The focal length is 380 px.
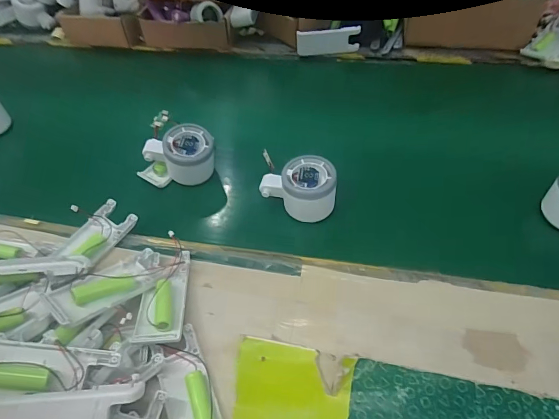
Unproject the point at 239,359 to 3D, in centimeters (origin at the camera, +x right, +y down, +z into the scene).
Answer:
(-3.4, 12.7, 32.5)

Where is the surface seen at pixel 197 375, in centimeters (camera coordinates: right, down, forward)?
(-6.6, 13.3, 30.9)

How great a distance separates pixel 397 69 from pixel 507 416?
543 mm

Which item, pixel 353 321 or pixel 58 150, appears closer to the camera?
pixel 353 321

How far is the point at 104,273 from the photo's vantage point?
35.3 cm

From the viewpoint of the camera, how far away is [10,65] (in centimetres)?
83.9

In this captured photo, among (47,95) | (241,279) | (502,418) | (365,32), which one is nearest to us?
(502,418)

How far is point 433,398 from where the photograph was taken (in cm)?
29.8

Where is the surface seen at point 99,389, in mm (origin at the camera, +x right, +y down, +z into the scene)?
(-119, 118, 253)

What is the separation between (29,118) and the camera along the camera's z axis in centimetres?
93.8

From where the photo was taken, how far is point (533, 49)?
0.607 meters

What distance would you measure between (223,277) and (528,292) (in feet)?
0.940

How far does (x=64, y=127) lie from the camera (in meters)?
0.974

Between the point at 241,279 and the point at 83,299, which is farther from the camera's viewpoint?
the point at 241,279

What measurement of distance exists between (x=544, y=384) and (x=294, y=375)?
196mm

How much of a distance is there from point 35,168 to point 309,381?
97.5 centimetres

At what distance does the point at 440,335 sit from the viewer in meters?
0.330

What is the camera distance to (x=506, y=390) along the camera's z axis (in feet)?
0.979

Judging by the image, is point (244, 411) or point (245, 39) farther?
point (245, 39)

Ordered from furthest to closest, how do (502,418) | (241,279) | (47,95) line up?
1. (47,95)
2. (241,279)
3. (502,418)

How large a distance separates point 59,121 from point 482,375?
103.2 cm

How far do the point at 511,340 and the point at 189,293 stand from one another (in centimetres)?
28.6

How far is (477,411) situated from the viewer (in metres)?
0.291
